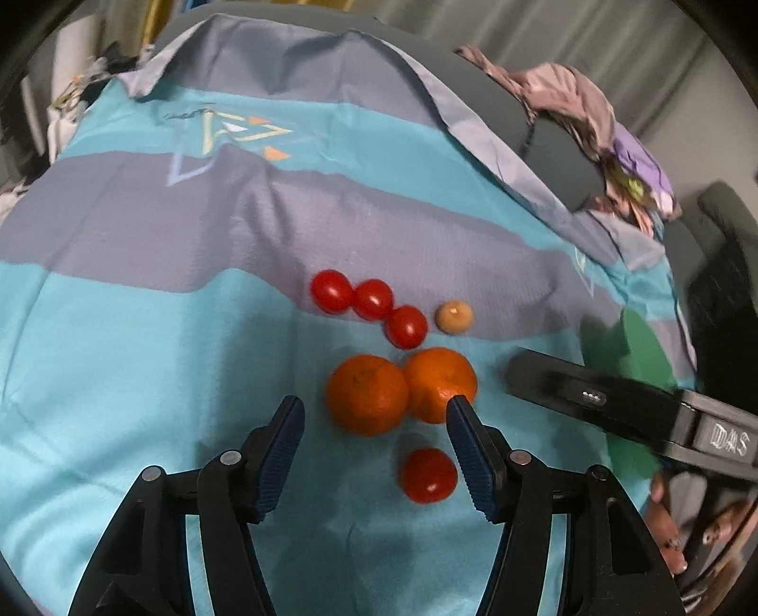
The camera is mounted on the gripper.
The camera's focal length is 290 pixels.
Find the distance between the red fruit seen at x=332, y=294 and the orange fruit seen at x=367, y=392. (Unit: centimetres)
roughly 7.1 centimetres
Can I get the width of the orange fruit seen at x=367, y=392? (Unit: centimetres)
Approximately 4.1 centimetres.
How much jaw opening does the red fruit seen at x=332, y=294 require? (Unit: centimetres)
Roughly 2.5 centimetres.
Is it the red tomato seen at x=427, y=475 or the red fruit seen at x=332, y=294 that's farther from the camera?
It would be the red fruit.
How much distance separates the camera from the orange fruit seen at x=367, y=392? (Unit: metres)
It's 0.134 metres away.
